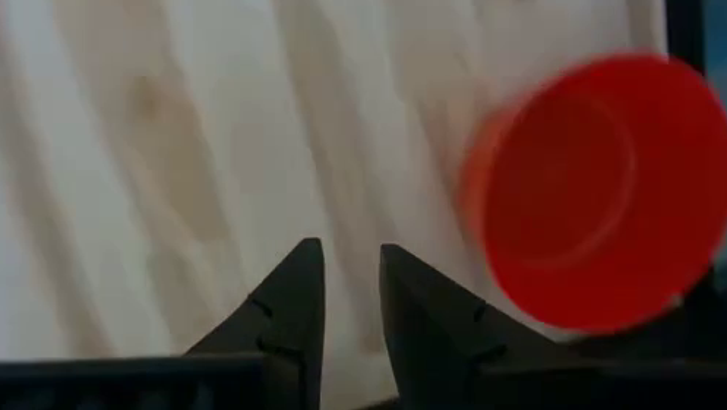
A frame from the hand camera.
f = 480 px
Along the gripper's pointing direction, the red mini bowl at (x=600, y=167) lies ahead of the fingertips by 135 mm.
To be in line with the red mini bowl at (x=600, y=167), the fingertips should slide 137 mm right.
